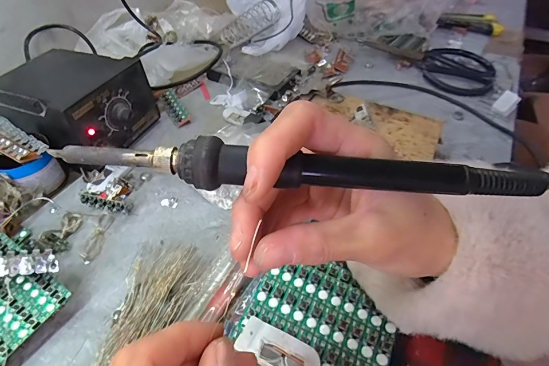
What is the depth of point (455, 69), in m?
0.50
